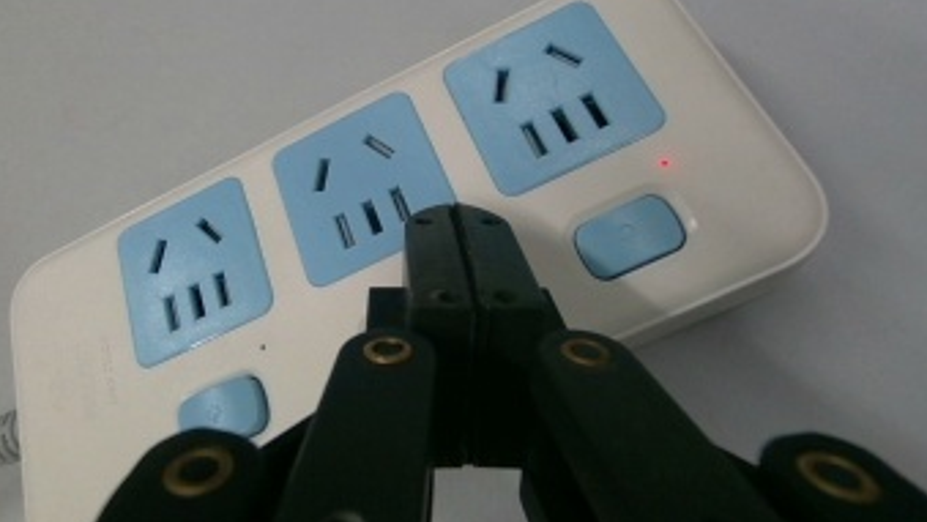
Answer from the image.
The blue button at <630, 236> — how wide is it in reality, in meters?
Best guess: 0.011 meters.
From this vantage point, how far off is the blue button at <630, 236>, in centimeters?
It's about 10.4 centimeters away.
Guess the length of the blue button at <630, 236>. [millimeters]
Around 18 millimeters, longest side.
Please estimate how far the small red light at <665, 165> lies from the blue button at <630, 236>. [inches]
About 0.6 inches, straight-line.
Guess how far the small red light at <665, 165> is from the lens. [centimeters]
10.6 centimeters.
